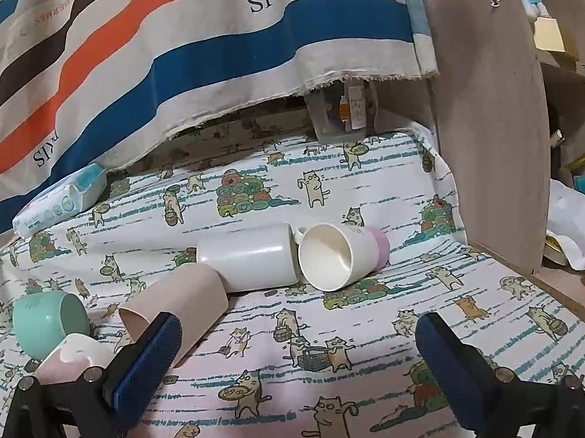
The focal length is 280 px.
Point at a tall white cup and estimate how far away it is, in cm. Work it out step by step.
Pixel: (249, 256)
Edges: (210, 266), (296, 252)
Span in the image = √((296 - 210)² + (266 - 252)²) = 87 px
Real span ≈ 10.0 cm
Depth = focal length × real span / span in the image = 280 × 10.0 / 87 = 32.2 cm
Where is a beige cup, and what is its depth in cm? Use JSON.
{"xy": [180, 304], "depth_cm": 24.6}
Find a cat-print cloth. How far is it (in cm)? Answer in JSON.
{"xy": [300, 405], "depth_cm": 17.8}
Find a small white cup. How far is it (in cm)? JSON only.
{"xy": [336, 256], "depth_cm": 36.2}
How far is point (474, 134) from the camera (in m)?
0.29
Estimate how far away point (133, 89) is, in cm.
32.9
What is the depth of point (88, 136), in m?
0.36
